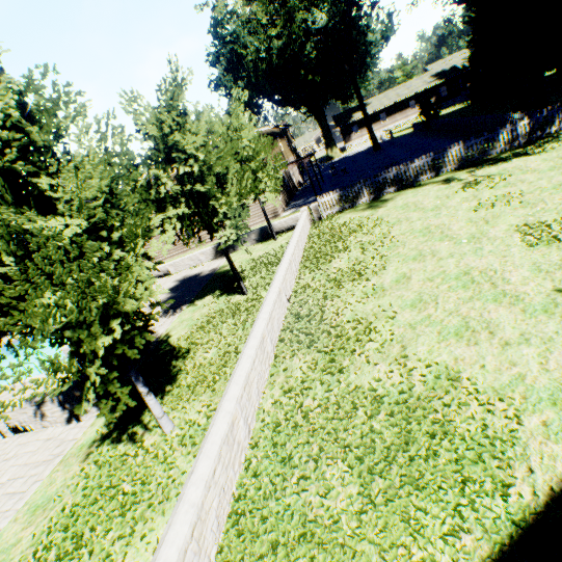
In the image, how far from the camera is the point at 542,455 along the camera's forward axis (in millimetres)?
4089

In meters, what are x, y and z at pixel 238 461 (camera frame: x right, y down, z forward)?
(-0.71, 2.94, 5.53)

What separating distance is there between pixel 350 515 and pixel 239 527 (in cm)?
156

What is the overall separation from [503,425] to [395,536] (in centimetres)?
203

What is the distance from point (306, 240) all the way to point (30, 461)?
13.0 meters

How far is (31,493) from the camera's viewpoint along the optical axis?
7.12 metres

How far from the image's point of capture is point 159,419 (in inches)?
277

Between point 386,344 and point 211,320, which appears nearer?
point 386,344

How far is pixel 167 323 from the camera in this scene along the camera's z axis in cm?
1359

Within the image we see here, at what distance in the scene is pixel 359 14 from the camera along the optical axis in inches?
1536

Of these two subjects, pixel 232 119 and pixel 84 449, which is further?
pixel 232 119

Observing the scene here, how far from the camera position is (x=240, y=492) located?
16.9 feet

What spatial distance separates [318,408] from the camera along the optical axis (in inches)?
241

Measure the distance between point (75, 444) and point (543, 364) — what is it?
9.92 meters

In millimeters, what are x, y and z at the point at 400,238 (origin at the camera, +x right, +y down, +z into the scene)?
(4213, -1530, 11913)

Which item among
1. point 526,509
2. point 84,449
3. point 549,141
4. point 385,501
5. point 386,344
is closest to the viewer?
point 526,509

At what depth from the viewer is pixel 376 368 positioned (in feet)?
21.3

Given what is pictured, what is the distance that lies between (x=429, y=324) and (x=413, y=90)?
6223 cm

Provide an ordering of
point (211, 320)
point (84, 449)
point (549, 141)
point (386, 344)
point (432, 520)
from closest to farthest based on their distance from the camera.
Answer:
point (432, 520) < point (386, 344) < point (84, 449) < point (211, 320) < point (549, 141)

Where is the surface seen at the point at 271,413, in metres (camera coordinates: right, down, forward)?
(-0.19, 2.49, 6.35)

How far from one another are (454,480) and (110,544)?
5110mm

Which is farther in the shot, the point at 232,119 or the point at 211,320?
the point at 232,119

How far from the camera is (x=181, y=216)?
35.2 feet
